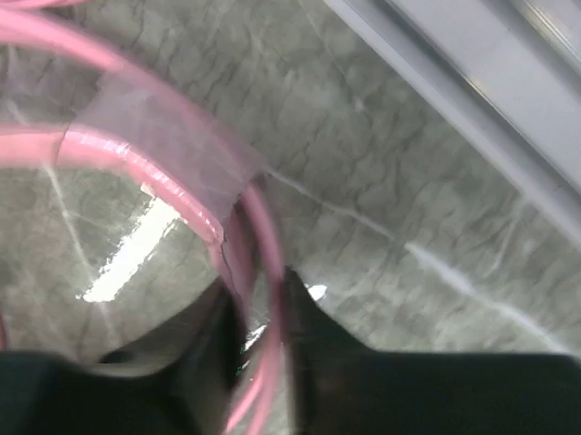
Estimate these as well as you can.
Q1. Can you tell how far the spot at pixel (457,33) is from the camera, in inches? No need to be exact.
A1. 5

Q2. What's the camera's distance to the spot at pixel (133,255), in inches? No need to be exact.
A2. 6

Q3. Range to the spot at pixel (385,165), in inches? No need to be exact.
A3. 6

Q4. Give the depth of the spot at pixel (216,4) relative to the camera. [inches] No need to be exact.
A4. 5

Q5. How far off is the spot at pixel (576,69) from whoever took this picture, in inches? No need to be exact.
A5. 6

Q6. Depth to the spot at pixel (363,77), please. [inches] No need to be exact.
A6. 6

